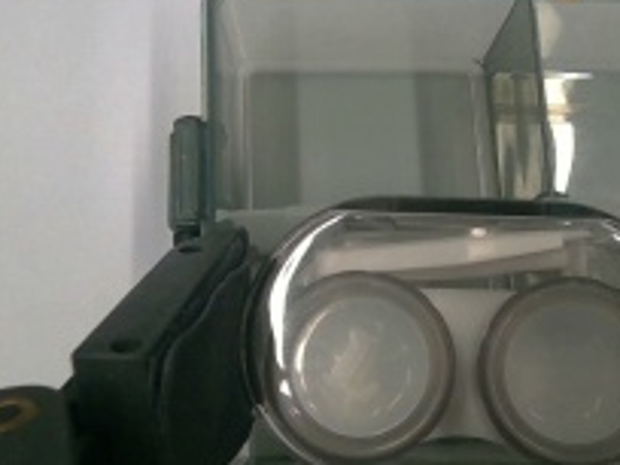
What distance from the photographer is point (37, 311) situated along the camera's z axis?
0.160 metres

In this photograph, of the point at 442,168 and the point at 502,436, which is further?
the point at 442,168

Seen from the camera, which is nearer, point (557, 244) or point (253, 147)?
point (557, 244)

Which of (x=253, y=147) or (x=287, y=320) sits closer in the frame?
(x=287, y=320)

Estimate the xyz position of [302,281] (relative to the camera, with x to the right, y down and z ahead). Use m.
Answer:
(-0.001, 0.006, 0.081)

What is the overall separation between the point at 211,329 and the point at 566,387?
0.041 meters

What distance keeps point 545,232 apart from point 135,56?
0.414 ft

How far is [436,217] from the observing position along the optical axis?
79 mm

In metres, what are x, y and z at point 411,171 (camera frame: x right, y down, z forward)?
(0.026, -0.015, 0.164)

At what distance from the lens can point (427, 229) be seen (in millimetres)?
80

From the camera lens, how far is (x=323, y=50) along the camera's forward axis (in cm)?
15.9

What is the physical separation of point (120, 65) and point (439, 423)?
130mm

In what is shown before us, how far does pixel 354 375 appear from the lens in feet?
0.251

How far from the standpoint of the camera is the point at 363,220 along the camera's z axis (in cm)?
8.1

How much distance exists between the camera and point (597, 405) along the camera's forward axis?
7.2 cm

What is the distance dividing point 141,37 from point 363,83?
5.6cm

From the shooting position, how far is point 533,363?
73 mm

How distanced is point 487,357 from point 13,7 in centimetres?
15.3

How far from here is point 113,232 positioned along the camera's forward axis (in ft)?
0.534

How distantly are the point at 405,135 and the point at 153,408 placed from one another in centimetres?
11.5

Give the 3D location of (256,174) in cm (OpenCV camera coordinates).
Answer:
(-1.2, -1.4, 16.4)
